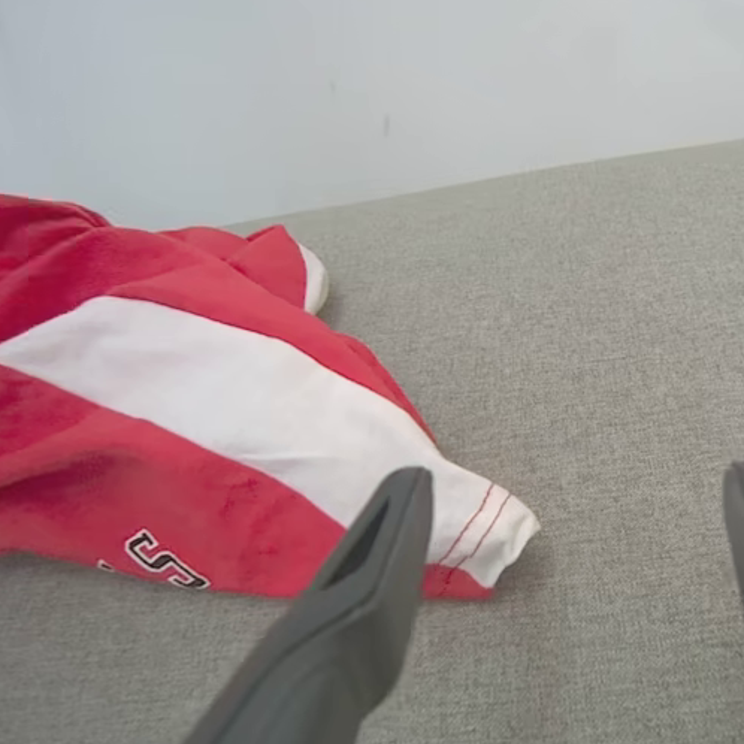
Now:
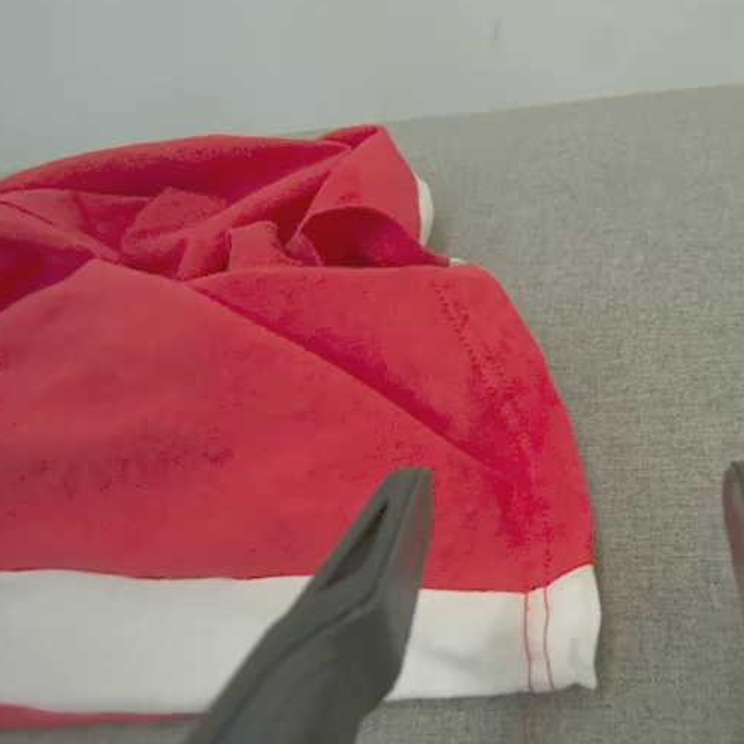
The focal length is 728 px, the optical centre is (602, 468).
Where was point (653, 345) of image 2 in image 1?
[517, 395]
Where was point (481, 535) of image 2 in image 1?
hidden
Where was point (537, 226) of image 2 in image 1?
[413, 298]
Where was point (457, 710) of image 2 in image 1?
out of view
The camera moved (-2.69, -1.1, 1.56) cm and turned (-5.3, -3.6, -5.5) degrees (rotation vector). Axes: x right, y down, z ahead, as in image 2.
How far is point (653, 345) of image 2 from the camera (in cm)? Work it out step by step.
Match in image 1: (517, 395)
Lens distortion: small
Corrected for the turn = (517, 395) rotated by (5.3, 3.6, 5.5) degrees = (573, 321)
Parallax in x = 573 − 653 = -80 px
Pixels from centre = 573 − 602 = -29 px
Depth = (focal length × move right − pixels from centre × move ahead) ÷ parallax = (728 × (-2.69) − (-29) × 1.56) ÷ (-80) = (-1958.32 − (-45.24)) ÷ (-80) = -1913.08 ÷ (-80) = 23.9 cm
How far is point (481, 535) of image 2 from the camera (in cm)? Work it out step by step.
Match in image 1: hidden, so can't triangulate
Estimated depth ≈ 18.2 cm
